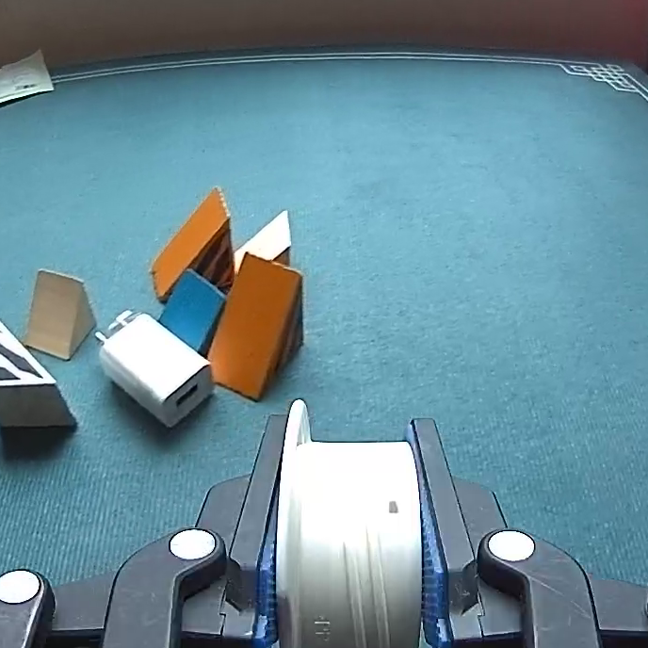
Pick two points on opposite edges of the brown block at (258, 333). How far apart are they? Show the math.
True size ≈ 5.7 cm
Edges: (239, 392), (282, 266)
Apparent size = √((282 − 239)² + (392 − 266)²) = 133 px
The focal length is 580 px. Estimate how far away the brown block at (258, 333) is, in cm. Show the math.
Depth = focal length × true size / apparent size = 580 × 5.7 / 133 = 24.9 cm
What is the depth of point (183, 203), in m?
0.35
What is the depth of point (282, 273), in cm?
24.5
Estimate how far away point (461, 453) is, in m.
0.22
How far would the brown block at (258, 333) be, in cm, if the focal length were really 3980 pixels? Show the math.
Depth = focal length × true size / apparent size = 3980 × 5.7 / 133 = 170.6 cm
